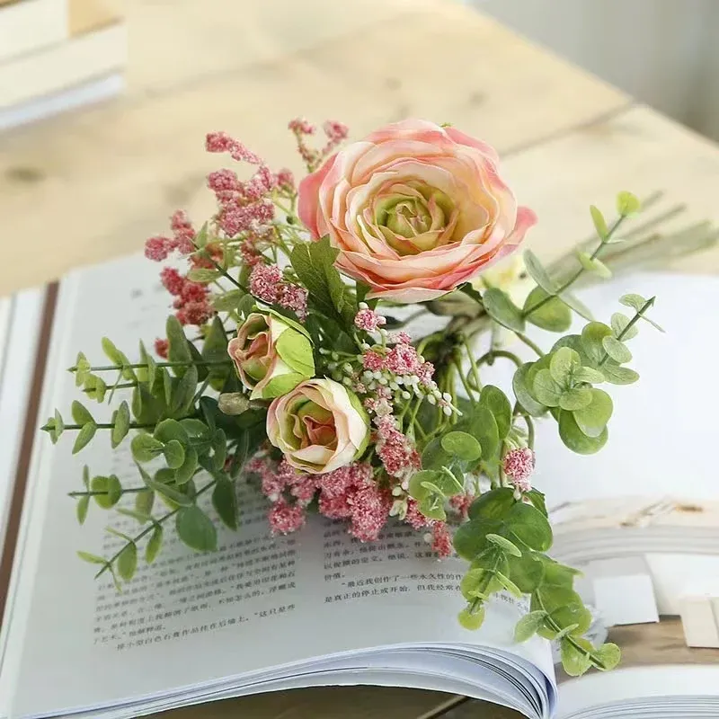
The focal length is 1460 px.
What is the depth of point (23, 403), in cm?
64.0
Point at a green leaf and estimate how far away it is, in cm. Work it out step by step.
Pixel: (323, 279)
Edges: (303, 243), (350, 325)
Size in the image = √((350 − 303)² + (325 − 243)²) = 95 px
True size ≈ 3.2 cm
Distance from the camera = focal length × true size ÷ size in the image = 1460 × 3.2 ÷ 95 = 49.2 cm
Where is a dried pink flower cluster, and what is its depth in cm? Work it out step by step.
Pixel: (309, 130)
Edges: (297, 142), (348, 133)
Size in the image = √((348 − 297)² + (142 − 133)²) = 52 px
True size ≈ 2.0 cm
Distance from the camera = focal length × true size ÷ size in the image = 1460 × 2.0 ÷ 52 = 56.2 cm
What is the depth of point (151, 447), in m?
0.492
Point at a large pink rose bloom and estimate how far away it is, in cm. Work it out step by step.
Pixel: (413, 209)
Edges: (300, 202), (536, 218)
Size in the image = √((536 − 300)² + (218 − 202)²) = 237 px
True size ≈ 7.9 cm
Distance from the camera = focal length × true size ÷ size in the image = 1460 × 7.9 ÷ 237 = 48.7 cm
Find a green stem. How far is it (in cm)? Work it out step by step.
Pixel: (149, 530)
Edges: (95, 574), (216, 479)
Size in the image = √((216 − 95)² + (574 − 479)²) = 154 px
True size ≈ 5.5 cm
Distance from the camera = focal length × true size ÷ size in the image = 1460 × 5.5 ÷ 154 = 52.1 cm
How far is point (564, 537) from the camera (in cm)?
55.8
